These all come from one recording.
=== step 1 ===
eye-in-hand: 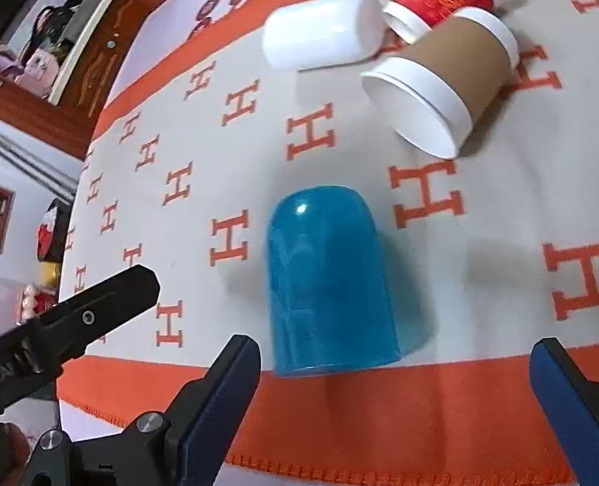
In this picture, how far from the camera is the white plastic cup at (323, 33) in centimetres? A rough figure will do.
28
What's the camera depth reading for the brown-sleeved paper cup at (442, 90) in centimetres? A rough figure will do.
19
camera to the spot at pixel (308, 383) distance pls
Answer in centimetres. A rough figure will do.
26
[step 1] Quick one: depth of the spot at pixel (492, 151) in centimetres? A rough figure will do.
22
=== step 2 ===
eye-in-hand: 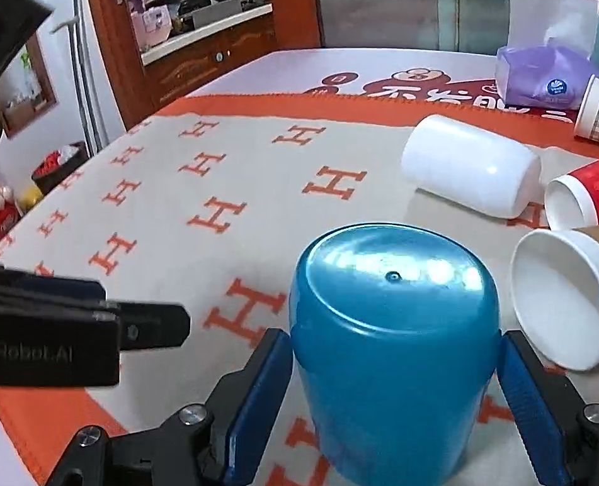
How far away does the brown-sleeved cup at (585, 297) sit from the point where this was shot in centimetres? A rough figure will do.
15
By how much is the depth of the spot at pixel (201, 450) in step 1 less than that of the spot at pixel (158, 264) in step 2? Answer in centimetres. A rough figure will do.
24
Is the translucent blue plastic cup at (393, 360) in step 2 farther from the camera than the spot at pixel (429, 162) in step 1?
No
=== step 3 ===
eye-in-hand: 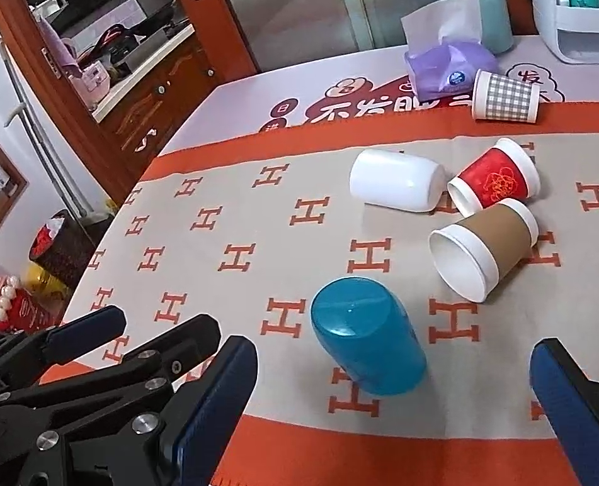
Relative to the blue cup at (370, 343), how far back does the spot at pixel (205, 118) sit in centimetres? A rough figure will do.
61
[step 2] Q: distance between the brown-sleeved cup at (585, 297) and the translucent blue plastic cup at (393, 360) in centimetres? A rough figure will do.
12
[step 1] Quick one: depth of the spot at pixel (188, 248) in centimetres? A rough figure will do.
38
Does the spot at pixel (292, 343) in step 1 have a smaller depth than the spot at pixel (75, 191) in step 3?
Yes
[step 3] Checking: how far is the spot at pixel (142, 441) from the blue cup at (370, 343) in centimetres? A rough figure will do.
19
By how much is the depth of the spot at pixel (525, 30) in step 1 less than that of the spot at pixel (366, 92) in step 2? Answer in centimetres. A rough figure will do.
29
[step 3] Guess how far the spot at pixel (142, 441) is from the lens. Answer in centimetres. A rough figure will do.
8
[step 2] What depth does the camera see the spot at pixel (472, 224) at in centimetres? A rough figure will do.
27
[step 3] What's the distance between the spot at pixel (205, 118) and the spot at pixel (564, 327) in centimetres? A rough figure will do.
83
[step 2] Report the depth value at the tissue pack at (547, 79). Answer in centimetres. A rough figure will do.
38
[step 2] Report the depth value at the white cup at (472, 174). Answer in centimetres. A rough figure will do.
25
